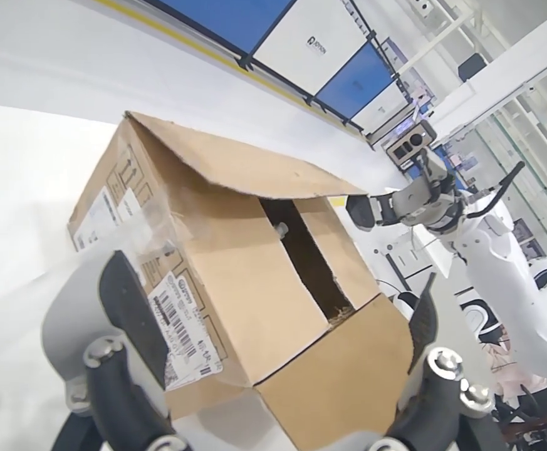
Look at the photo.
Of the two, the point at (163, 82) and the point at (537, 110), which is closest to the camera?
(a) the point at (537, 110) (b) the point at (163, 82)
b
I need to know: is the point at (58, 103) over 200 centimeters from the camera?
(a) No (b) Yes
a
What's the camera's distance to the point at (54, 202)?
(a) 17 centimeters (b) 9 centimeters (c) 34 centimeters
c
